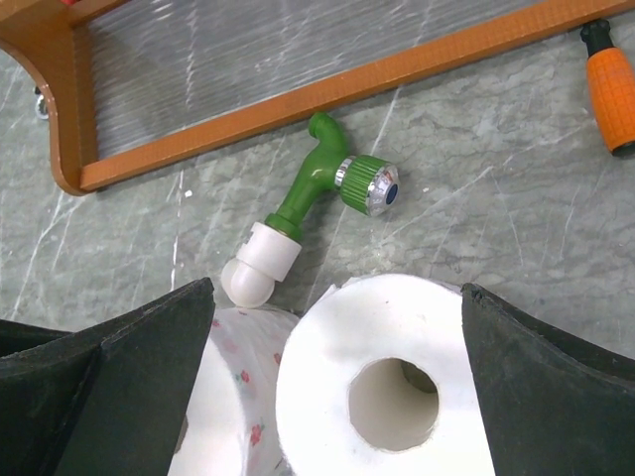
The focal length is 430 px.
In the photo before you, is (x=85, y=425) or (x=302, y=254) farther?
(x=302, y=254)

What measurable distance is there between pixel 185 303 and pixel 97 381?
0.043 m

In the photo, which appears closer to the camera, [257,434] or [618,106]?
[257,434]

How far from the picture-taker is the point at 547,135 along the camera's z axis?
0.273 metres

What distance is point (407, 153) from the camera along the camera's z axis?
308 millimetres

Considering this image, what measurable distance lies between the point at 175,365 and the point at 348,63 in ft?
0.904

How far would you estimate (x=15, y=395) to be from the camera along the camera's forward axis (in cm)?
6.7

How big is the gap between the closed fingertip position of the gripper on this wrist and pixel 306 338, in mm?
58

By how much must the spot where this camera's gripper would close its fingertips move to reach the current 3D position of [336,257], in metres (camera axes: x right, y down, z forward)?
(0.009, -0.004, 0.171)

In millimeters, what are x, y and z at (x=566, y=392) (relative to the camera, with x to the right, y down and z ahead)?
(43, 27, 71)

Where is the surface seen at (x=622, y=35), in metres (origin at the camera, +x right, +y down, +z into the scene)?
(0.198, -0.132, 0.262)

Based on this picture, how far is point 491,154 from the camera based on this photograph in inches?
11.25

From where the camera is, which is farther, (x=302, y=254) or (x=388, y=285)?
(x=302, y=254)

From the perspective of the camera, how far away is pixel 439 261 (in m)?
0.291

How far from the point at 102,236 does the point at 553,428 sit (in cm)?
41.3

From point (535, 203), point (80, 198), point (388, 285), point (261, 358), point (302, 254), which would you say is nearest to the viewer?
point (388, 285)

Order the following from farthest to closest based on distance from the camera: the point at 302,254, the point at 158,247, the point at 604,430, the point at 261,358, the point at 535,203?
the point at 158,247 > the point at 302,254 > the point at 535,203 > the point at 261,358 > the point at 604,430

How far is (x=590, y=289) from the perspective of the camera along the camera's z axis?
9.99 inches

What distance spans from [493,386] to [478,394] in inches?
0.60

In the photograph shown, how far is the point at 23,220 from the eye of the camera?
0.453m

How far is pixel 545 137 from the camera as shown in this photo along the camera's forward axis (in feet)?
0.898

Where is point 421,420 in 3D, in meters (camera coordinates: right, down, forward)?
(0.045, 0.078, 0.181)

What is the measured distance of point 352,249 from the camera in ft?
1.037

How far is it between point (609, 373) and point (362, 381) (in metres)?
0.132

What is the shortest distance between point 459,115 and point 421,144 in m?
0.033

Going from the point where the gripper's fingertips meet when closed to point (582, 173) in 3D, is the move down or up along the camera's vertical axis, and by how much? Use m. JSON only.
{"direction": "up", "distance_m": 0.060}

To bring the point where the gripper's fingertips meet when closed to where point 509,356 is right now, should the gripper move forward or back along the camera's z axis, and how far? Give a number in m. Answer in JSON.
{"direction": "back", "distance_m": 0.052}
